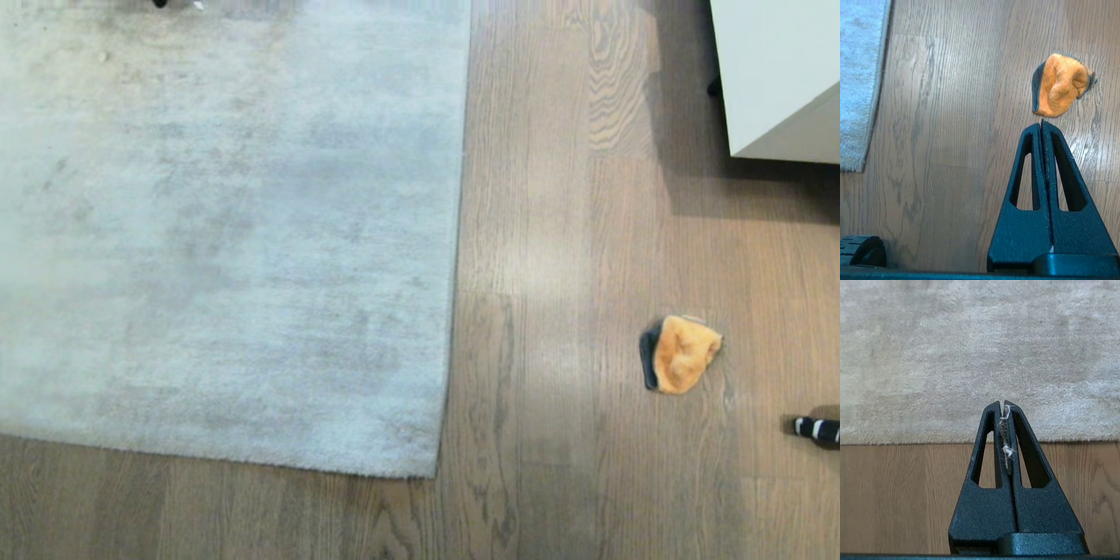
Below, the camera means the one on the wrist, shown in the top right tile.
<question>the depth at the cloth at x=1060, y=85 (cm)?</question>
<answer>Approximately 51.6 cm.</answer>
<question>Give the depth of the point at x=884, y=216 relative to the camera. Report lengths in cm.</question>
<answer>Approximately 61.2 cm.</answer>
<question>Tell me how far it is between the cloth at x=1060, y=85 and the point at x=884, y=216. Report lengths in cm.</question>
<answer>Approximately 49.9 cm.</answer>
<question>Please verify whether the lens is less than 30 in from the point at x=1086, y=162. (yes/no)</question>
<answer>Yes.</answer>
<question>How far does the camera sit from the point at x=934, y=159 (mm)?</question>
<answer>Approximately 602 mm.</answer>
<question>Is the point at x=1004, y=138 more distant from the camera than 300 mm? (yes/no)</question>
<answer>Yes.</answer>
